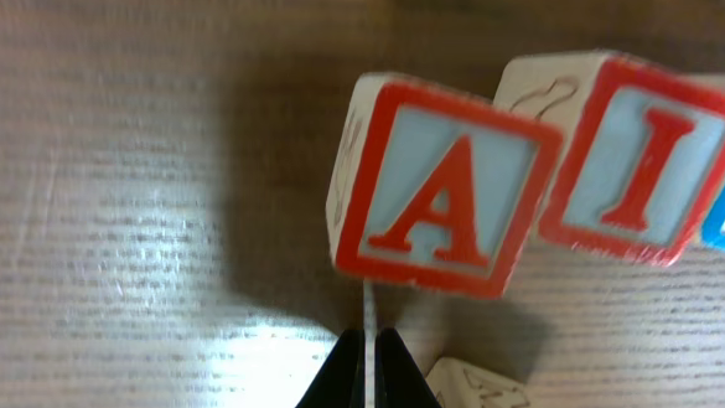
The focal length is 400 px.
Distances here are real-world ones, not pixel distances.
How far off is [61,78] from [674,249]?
116 mm

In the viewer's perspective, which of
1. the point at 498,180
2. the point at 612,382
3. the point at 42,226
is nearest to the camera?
the point at 498,180

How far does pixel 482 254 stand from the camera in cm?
6.4

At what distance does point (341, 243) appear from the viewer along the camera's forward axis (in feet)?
0.20

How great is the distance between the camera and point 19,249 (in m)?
0.09

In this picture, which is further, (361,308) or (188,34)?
(361,308)

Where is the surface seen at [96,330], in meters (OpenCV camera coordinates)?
(-0.062, 0.029, 0.093)

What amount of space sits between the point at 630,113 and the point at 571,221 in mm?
18

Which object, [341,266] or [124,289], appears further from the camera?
[124,289]

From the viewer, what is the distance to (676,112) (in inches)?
2.38

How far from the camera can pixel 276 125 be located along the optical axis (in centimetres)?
8.4

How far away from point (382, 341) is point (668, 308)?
88 mm

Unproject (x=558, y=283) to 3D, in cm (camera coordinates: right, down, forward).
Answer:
(5.1, 2.1, 10.5)

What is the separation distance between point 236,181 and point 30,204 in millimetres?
42

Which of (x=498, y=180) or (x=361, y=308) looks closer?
(x=498, y=180)

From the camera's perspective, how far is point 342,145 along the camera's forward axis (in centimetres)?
7.9

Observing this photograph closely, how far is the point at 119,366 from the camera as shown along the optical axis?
9.6cm

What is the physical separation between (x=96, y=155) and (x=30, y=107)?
1.4cm

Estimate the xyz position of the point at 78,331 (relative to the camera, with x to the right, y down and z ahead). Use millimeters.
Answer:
(-65, 29, 92)

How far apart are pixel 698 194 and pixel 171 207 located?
9.9cm

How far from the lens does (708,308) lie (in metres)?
0.11

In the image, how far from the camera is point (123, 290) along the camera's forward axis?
0.297 ft

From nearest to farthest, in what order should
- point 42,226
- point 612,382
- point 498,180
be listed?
1. point 498,180
2. point 42,226
3. point 612,382
